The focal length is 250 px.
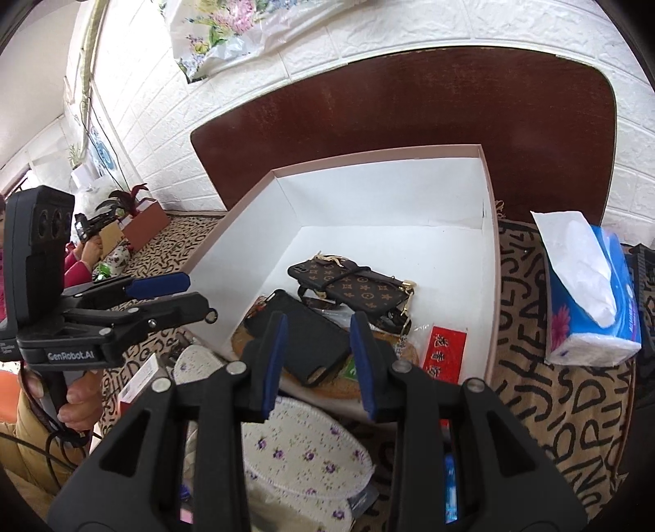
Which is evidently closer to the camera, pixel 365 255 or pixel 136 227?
pixel 365 255

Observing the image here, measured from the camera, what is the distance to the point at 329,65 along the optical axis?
305 mm

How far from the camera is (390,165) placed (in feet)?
0.93

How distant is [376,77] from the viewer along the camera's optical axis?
0.26 metres

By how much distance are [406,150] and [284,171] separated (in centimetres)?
18.6

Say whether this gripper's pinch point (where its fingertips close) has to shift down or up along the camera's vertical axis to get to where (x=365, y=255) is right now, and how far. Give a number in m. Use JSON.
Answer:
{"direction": "up", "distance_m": 0.039}

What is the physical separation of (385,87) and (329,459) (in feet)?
1.28

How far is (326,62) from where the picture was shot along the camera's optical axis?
302mm

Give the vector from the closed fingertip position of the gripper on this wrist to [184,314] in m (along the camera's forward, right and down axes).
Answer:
(0.009, -0.084, -0.001)

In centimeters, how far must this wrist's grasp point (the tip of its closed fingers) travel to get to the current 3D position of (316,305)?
15.5

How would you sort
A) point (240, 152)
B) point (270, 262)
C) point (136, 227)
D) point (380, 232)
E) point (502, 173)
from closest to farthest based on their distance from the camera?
1. point (502, 173)
2. point (380, 232)
3. point (270, 262)
4. point (240, 152)
5. point (136, 227)

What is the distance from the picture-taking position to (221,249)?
12.23 inches

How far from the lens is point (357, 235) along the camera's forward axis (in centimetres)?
36.9

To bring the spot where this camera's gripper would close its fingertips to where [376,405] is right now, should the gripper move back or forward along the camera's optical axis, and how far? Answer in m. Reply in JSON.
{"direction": "back", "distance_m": 0.063}

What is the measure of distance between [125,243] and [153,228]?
15.3 cm

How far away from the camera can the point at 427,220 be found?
316 millimetres

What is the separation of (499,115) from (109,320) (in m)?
0.40

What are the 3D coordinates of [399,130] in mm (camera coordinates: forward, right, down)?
(300, 112, -172)

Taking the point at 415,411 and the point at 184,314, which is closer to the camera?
the point at 415,411

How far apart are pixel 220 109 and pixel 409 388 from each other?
1.969ft

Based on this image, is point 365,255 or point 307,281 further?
point 365,255

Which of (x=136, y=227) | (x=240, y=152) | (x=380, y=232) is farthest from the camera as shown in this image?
(x=136, y=227)

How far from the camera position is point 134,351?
0.36 meters

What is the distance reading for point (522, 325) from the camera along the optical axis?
0.18 m

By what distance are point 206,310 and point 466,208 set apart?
0.981 feet

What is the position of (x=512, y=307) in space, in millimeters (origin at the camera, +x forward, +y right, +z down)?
(195, 198, 51)

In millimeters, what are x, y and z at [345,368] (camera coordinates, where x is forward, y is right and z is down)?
(215, 25, 103)
